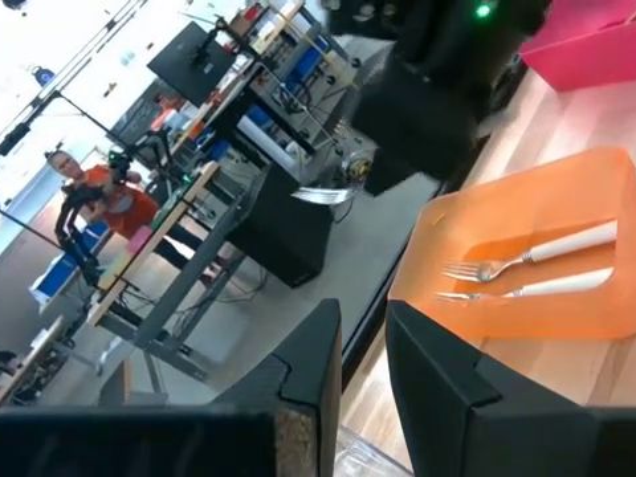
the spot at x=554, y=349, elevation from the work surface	0.000 m
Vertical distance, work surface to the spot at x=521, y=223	0.017 m
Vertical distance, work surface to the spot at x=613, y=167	0.053 m
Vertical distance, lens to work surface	0.288 m
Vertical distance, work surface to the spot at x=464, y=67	0.199 m
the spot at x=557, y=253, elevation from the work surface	0.000 m
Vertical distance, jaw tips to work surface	0.225 m
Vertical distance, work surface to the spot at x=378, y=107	0.229 m
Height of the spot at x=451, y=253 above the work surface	0.016 m
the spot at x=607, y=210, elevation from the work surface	0.016 m
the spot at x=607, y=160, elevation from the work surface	0.060 m
